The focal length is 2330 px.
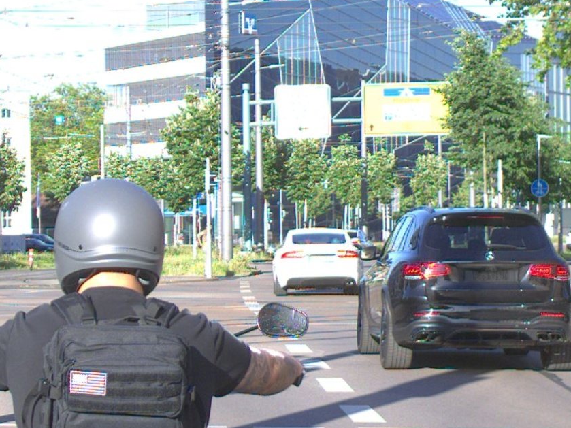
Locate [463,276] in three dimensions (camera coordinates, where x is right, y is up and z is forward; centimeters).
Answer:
(167, -59, 2205)

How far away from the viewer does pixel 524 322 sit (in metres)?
22.1

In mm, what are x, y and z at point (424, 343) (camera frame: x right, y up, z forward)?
(1336, -1241, 22460)

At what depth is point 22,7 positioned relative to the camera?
4215 cm

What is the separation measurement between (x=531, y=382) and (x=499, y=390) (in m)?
0.90

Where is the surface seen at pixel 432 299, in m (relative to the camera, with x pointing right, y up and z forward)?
(1.39, -0.80, 22.03)

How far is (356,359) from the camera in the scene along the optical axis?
25.3 m

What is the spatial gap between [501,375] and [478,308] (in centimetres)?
103

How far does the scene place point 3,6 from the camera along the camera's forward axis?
4741 centimetres

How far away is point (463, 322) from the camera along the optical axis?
2201 centimetres

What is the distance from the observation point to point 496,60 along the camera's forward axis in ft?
246

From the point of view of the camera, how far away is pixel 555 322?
72.4 feet

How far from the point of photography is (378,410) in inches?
738

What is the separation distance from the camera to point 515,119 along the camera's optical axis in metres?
74.8
